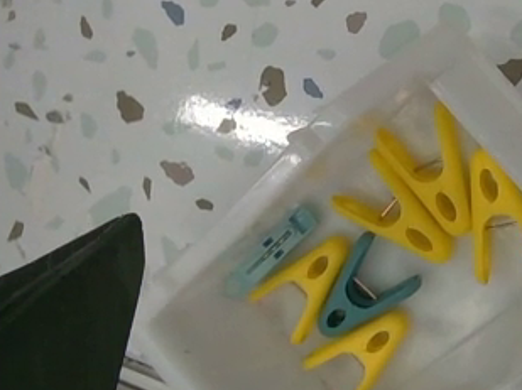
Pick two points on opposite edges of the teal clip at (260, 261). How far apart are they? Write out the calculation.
Actual size ≈ 5.9 cm
Endpoints: (227, 296), (310, 210)
Size in the image = √((310 − 227)² + (296 − 210)²) = 120 px
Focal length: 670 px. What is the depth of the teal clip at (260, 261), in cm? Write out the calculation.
Depth = focal length × actual size / size in the image = 670 × 5.9 / 120 = 32.9 cm
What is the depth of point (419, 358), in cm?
31.6
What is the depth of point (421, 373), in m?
0.314
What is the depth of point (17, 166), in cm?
39.1
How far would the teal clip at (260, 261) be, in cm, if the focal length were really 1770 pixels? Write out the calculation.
Depth = focal length × actual size / size in the image = 1770 × 5.9 / 120 = 87.0 cm
